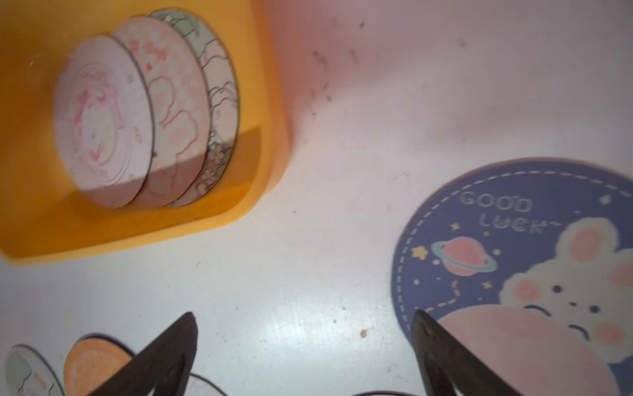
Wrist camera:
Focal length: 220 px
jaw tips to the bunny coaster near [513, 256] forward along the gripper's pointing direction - 0.07 metres
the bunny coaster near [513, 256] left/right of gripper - right
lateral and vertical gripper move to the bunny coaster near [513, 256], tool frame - 0.15 metres right; 0.02 metres down
